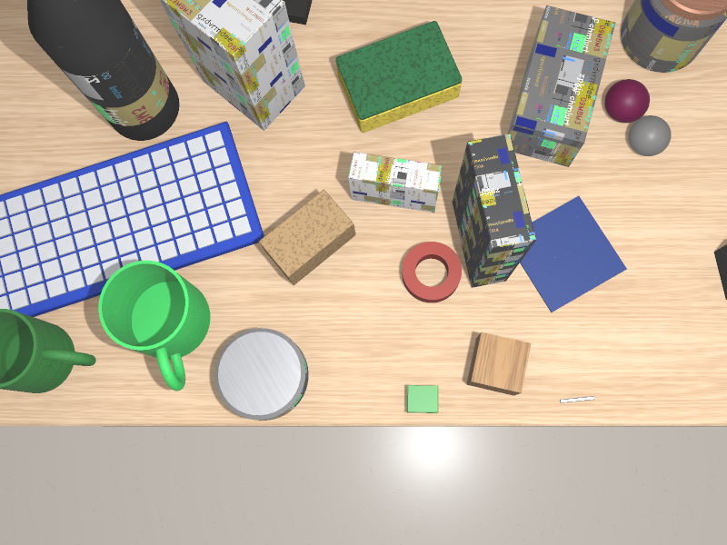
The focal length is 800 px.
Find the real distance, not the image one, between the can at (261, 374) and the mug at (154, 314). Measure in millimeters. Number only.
132
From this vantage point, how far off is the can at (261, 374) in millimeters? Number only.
735
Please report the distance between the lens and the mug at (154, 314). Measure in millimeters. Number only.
781
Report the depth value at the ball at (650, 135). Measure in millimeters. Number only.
766
